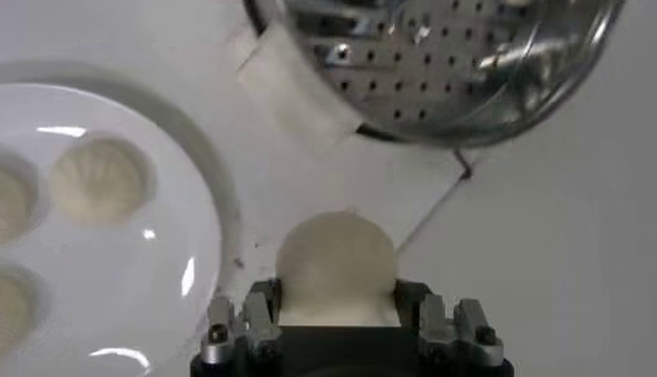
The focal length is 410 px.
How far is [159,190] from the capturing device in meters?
0.412

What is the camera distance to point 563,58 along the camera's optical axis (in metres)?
0.315

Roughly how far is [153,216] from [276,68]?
0.247 meters

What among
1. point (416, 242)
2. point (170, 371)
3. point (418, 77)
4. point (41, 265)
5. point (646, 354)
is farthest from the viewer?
point (646, 354)

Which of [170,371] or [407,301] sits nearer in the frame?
[407,301]

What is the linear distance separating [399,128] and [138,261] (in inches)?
12.10

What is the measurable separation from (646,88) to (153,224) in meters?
0.749

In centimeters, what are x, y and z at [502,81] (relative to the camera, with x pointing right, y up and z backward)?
(15.6, 9.6, -37.1)

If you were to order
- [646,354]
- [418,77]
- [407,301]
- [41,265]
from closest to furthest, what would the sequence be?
[407,301] → [418,77] → [41,265] → [646,354]

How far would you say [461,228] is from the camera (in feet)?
1.857

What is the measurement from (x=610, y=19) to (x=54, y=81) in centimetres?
47.0

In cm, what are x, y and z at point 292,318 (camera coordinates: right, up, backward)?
(-2.0, -7.1, -22.3)

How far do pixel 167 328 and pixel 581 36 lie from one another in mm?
468

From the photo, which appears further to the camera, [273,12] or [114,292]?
[114,292]

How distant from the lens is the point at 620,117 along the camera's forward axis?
0.643 metres

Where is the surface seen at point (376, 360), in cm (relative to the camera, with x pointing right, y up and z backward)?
(1.7, -6.2, -14.7)

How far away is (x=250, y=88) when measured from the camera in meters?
0.254

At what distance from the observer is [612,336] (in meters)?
0.724

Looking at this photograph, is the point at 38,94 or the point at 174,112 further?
the point at 174,112

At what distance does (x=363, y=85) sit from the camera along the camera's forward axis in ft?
1.094

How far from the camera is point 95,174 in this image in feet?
1.264

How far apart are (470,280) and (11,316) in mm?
546

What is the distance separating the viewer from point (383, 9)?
12.87 inches
